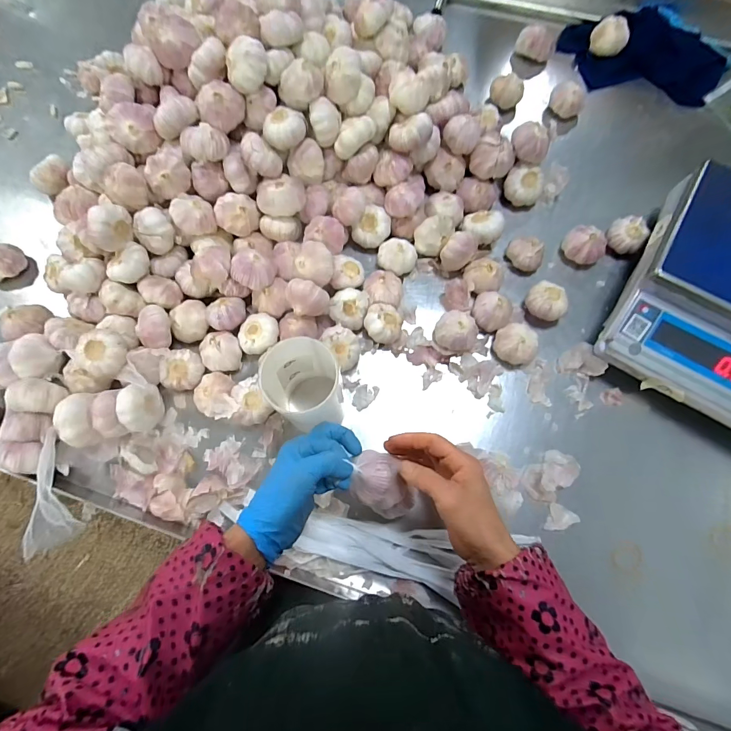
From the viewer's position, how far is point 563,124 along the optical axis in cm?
68.1

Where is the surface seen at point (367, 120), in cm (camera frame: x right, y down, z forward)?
(0.3, -34.3, 53.8)

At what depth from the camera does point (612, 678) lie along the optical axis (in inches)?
12.79

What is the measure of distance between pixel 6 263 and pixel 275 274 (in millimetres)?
405

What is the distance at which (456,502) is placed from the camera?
1.158 ft

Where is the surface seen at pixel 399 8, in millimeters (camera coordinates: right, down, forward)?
(60, -641, 690)

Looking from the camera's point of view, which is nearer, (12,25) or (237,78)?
(237,78)

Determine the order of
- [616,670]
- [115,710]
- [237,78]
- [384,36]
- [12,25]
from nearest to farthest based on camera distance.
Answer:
[115,710] → [616,670] → [237,78] → [384,36] → [12,25]

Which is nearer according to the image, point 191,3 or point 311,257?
point 311,257

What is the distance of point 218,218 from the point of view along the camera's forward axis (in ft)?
1.830

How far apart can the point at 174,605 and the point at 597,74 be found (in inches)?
39.70

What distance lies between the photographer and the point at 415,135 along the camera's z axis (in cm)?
53.9

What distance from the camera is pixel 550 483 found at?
1.588 feet

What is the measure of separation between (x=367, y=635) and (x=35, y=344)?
0.554 m

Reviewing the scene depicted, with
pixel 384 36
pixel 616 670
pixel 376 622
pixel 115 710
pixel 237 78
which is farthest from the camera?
pixel 384 36

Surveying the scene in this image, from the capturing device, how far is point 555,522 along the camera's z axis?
48.6 cm

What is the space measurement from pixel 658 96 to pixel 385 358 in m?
0.696

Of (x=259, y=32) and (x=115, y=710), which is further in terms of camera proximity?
(x=259, y=32)

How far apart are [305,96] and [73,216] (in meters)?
0.375

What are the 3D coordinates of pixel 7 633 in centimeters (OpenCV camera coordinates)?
(-111.5, 83.5, 119.7)

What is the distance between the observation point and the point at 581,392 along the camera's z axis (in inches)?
21.20

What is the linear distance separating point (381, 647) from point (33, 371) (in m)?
0.559

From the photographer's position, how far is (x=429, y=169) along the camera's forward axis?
2.014ft
